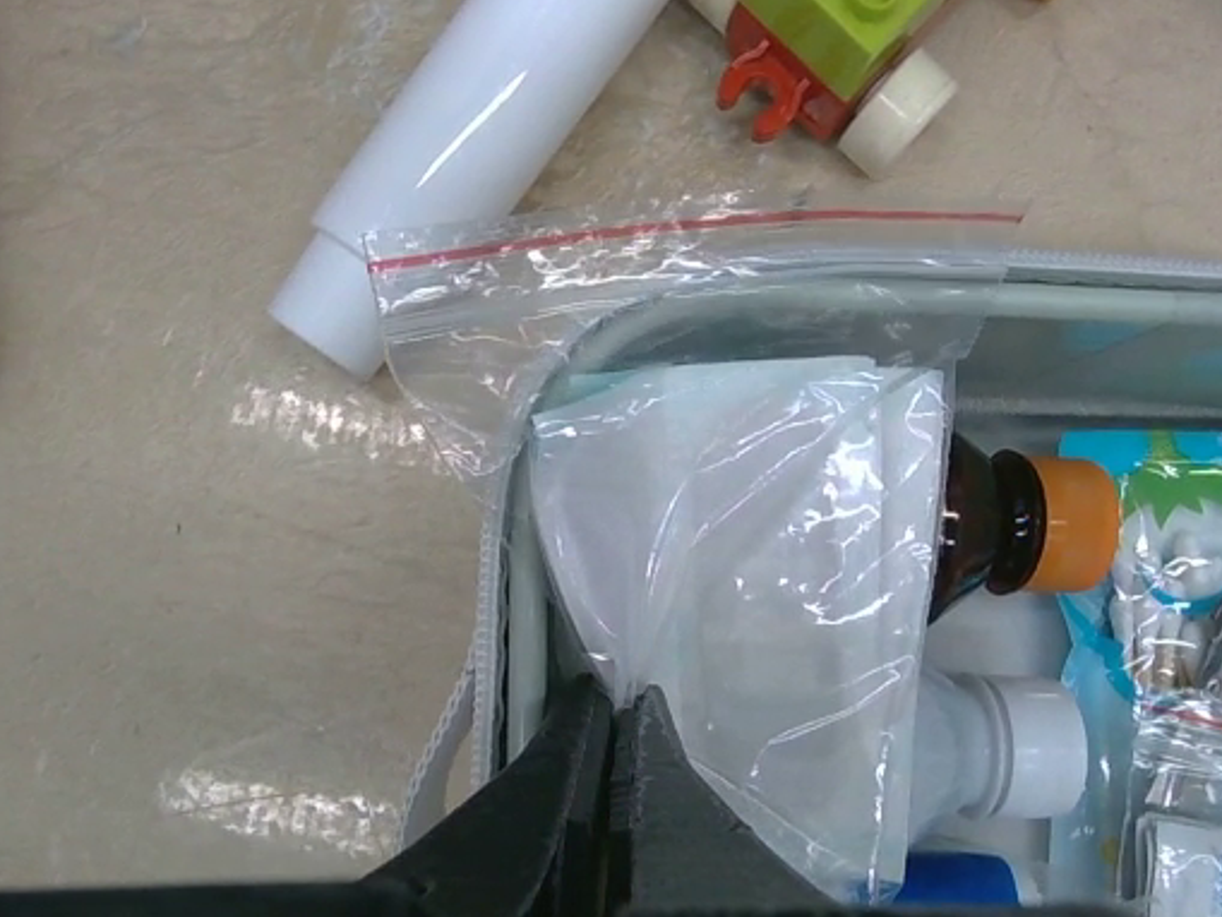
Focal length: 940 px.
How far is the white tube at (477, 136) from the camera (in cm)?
17.8
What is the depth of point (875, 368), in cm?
14.6
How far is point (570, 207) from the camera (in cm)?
21.6
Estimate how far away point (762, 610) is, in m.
0.148
